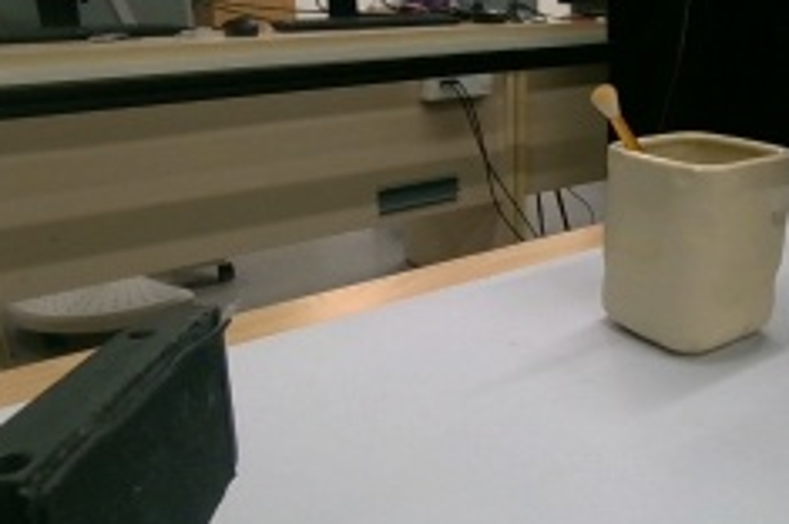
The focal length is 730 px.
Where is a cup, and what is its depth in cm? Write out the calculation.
Position in the image: (700, 243)
Edges: (604, 237), (779, 246)
Apparent size = sqrt((779 - 604)^2 + (246 - 237)^2) = 175 px
Real size ≈ 9.4 cm
Depth = focal length * real size / apparent size = 730 * 9.4 / 175 = 39.2 cm
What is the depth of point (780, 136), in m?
1.21
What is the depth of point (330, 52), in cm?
138.0
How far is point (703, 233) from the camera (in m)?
0.37
